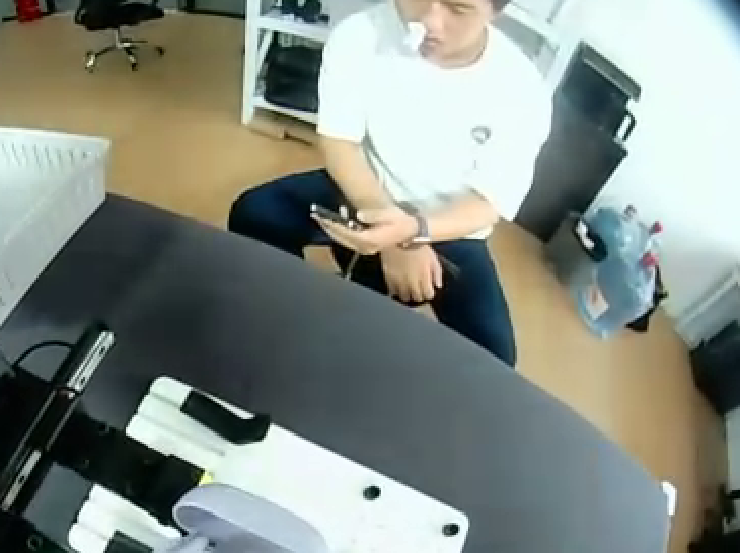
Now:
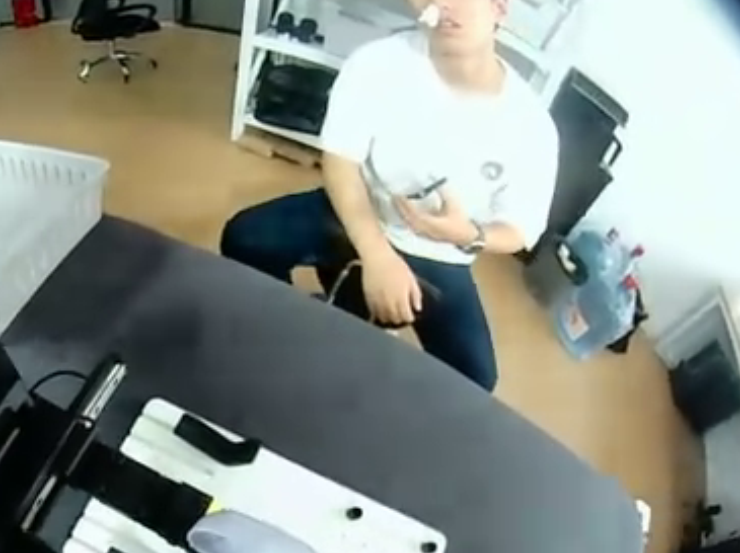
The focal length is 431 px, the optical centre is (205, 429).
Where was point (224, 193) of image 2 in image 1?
[234, 174]
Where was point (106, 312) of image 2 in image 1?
[111, 292]
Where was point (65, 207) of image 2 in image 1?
[68, 188]
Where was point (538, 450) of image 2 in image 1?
[561, 428]
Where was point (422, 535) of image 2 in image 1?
[444, 516]
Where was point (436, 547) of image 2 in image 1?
[459, 529]
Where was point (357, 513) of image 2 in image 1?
[375, 493]
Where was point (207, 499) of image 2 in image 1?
[199, 472]
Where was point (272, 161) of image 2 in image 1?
[284, 142]
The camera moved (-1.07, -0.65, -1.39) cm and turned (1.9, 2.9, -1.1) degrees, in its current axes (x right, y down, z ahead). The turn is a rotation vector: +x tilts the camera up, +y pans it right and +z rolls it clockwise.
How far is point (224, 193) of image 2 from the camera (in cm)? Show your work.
In image 1: (234, 174)
Lens distortion: too large to triangulate
Depth by eye ~ 158.2 cm
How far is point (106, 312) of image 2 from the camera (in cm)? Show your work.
In image 1: (111, 292)
Lens distortion: too large to triangulate
Depth by eye ~ 41.2 cm
